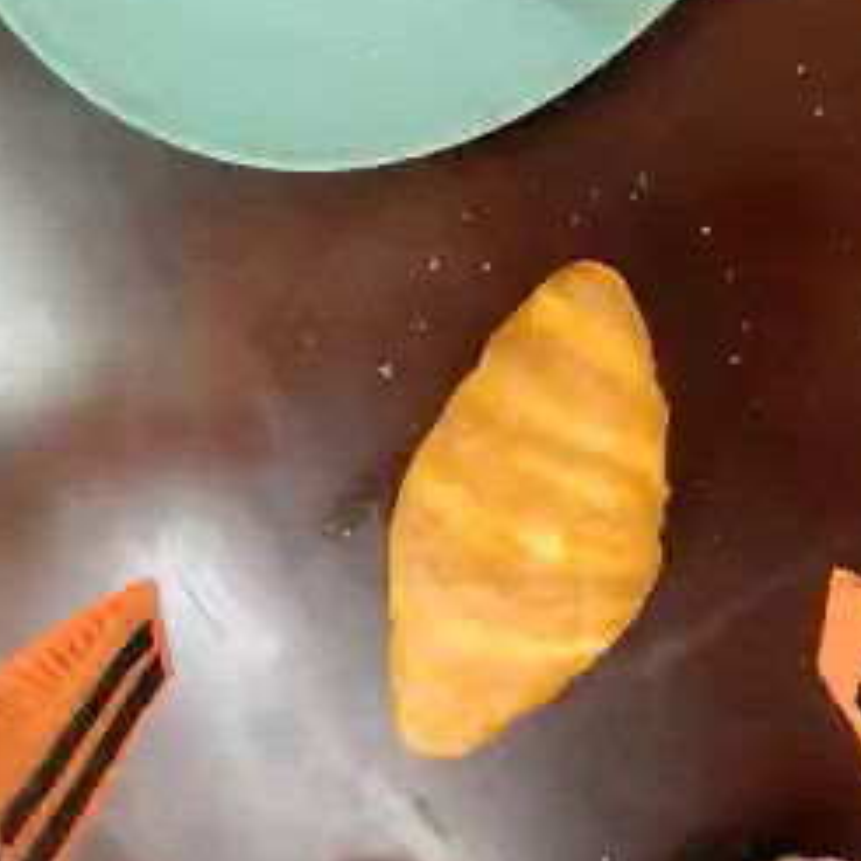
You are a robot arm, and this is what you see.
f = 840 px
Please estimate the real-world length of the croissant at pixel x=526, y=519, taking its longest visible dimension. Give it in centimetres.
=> 11cm
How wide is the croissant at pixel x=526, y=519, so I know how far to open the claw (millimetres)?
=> 66mm
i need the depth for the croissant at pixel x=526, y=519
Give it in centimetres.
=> 20cm
